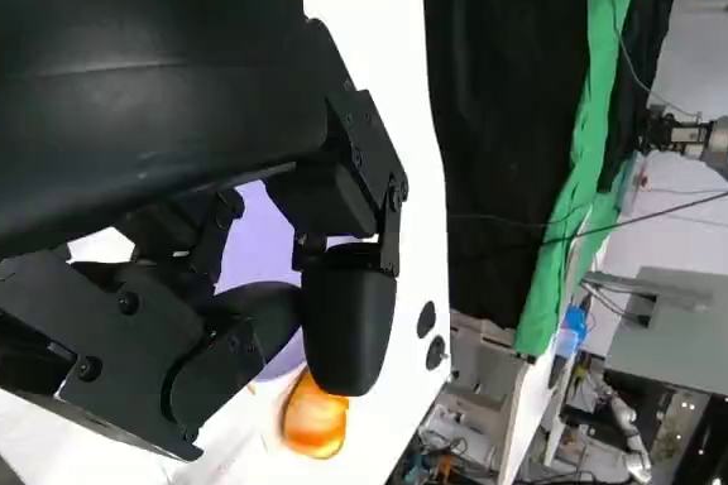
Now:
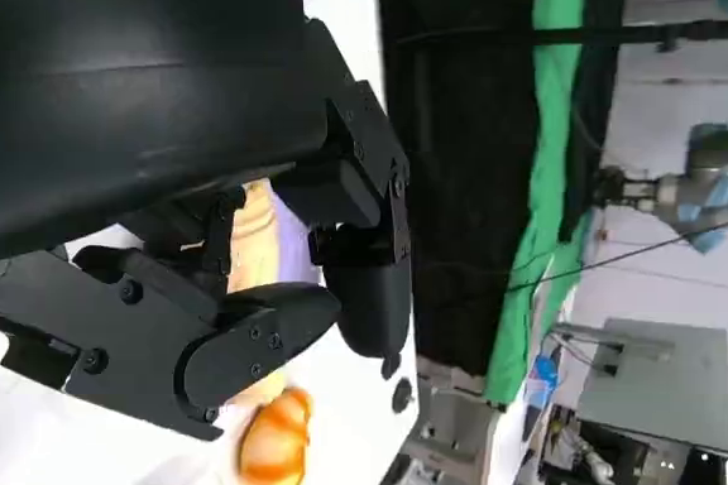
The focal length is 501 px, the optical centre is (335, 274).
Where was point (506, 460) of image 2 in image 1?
[532, 408]
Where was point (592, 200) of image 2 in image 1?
[635, 145]
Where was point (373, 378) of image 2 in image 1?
[408, 338]
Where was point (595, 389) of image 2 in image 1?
[626, 339]
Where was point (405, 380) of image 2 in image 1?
[438, 338]
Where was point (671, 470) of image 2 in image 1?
[692, 410]
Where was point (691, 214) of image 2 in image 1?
out of view
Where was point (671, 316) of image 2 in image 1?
[709, 264]
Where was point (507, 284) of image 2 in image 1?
[543, 237]
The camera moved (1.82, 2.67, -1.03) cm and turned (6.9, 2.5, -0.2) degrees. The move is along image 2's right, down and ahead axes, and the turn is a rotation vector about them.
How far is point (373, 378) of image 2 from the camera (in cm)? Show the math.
Match in image 1: (408, 338)
Lens distortion: small
Corrected for the turn = (408, 338) rotated by (-6.9, -2.5, 0.2) degrees = (387, 400)
Parallax in y = 400 − 378 = 22 px
Pixels from centre = 400 − 274 = 126 px
Depth = (focal length × move down − pixels from centre × move ahead) ÷ parallax = (501 × 2.67 − 126 × (-1.03)) ÷ 22 = (1337.67 − (-129.78)) ÷ 22 = 1467.45 ÷ 22 = 66.7 cm
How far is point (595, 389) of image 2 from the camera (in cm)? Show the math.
Match in image 1: (626, 339)
Lens distortion: small
Corrected for the turn = (626, 339) rotated by (-6.9, -2.5, 0.2) degrees = (603, 400)
Parallax in y = 400 − 389 = 11 px
Pixels from centre = 400 − 274 = 126 px
Depth = (focal length × move down − pixels from centre × move ahead) ÷ parallax = (501 × 2.67 − 126 × (-1.03)) ÷ 11 = (1337.67 − (-129.78)) ÷ 11 = 1467.45 ÷ 11 = 133.4 cm
